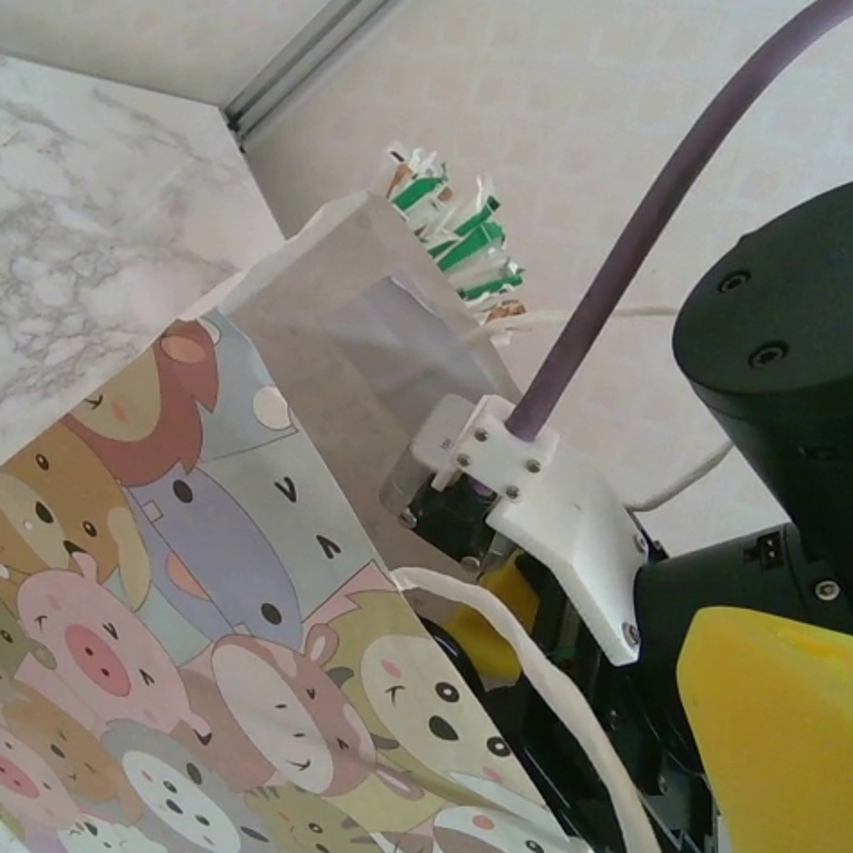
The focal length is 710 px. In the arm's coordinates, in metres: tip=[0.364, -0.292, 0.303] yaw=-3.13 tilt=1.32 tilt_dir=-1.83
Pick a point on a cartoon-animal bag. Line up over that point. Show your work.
Cartoon-animal bag: pixel (216, 681)
Going straight down, the gripper lands: left of the picture
Gap right in the picture ≈ 0.052 m
Gap up in the picture ≈ 0.029 m
Picture right, in the arm's axes = (cos(yaw), sin(yaw)) = (cos(-3.13), sin(-3.13)) = (-1.000, -0.012)
Picture up, in the arm's axes = (-sin(yaw), cos(yaw)) = (0.012, -1.000)
Move = gap right * picture right + gap up * picture up = 0.052 * (-1.000, -0.012) + 0.029 * (0.012, -1.000) = (-0.052, -0.030) m
Goal = tip + move = (0.364, -0.292) + (-0.052, -0.030) = (0.312, -0.322) m
Distance to move = sqrt((-0.052)^2 + (-0.030)^2) = 0.060 m
Lined up to begin with (within 0.02 m)? 0.060 >= 0.02, so no
